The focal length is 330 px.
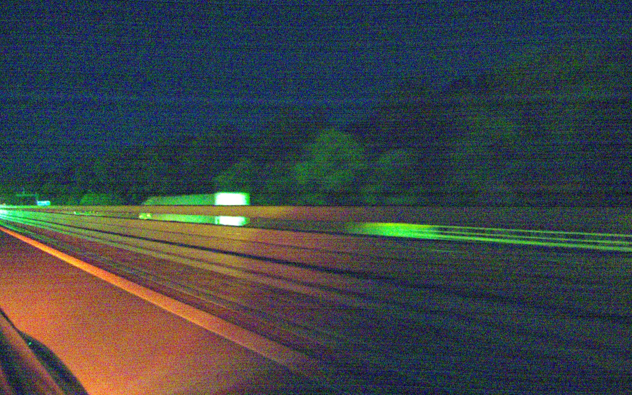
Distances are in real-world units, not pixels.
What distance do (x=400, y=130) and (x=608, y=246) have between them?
1612 inches

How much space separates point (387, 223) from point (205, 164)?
237ft

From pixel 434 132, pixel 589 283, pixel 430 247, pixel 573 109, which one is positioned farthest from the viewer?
pixel 434 132

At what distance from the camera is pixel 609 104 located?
30.3 m

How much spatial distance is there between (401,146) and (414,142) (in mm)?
7506

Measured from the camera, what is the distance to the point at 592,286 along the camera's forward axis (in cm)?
207

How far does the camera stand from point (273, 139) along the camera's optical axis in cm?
5740

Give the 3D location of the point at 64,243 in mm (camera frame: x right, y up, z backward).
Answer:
(-9101, -1692, -12108)

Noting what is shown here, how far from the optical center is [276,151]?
56.4 metres

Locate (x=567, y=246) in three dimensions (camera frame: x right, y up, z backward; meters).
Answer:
(1.72, -0.33, -2.21)

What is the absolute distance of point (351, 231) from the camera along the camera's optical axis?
3.49m

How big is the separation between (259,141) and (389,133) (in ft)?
81.0

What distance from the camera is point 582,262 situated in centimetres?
210

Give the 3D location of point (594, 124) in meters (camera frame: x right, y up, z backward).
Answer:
(26.30, 6.46, -30.48)

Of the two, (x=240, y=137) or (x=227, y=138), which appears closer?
(x=227, y=138)

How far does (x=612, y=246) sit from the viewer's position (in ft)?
6.85

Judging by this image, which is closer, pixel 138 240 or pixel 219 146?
pixel 138 240

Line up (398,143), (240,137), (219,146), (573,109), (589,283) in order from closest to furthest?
(589,283) → (573,109) → (398,143) → (219,146) → (240,137)

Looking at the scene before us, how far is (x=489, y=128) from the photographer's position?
2800cm

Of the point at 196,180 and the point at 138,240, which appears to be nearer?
the point at 138,240

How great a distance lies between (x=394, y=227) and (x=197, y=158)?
74.9 metres

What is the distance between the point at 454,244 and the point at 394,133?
41.2m

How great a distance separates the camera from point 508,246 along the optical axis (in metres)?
2.38
